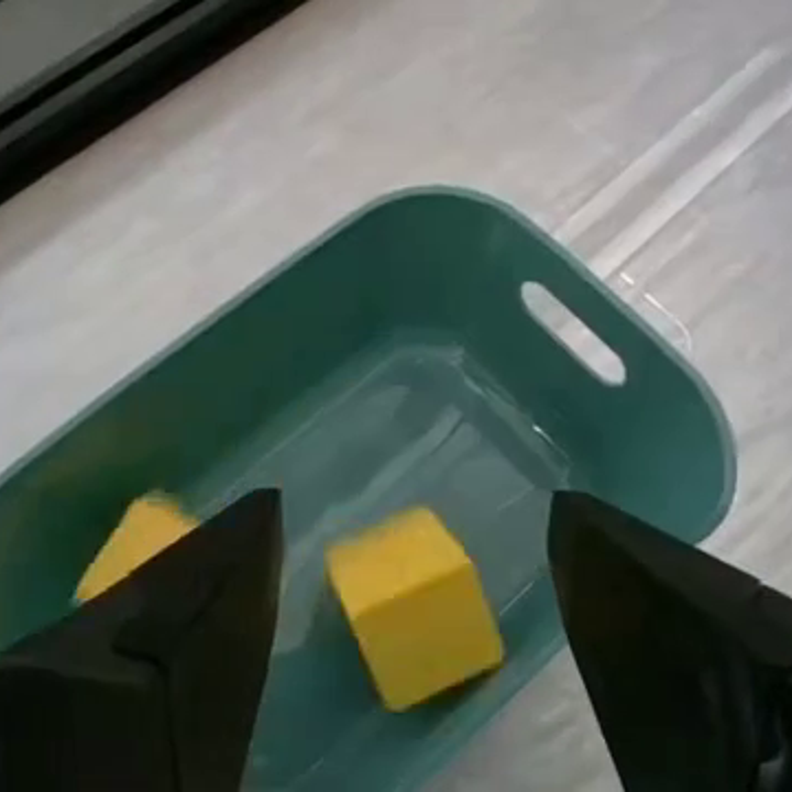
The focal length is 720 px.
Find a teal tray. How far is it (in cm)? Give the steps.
Location: (654, 419)
Edges: (177, 342), (498, 710)
Size in pixels = sqrt((498 - 177)**2 + (710 - 342)**2) = 488 px
Actual size ~ 10.9 cm
Depth = focal length * actual size / size in pixels = 720 * 10.9 / 488 = 16.1 cm
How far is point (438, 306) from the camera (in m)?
0.206
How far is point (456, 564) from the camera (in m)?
0.167
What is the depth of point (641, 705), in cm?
7.7
